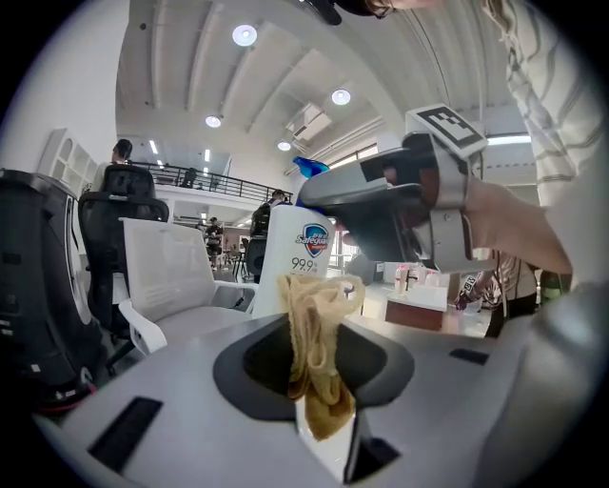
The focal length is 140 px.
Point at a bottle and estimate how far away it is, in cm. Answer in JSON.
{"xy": [297, 254], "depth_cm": 12.1}
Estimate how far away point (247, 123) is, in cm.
439.5
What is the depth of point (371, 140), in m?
3.68
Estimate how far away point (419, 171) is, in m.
0.09
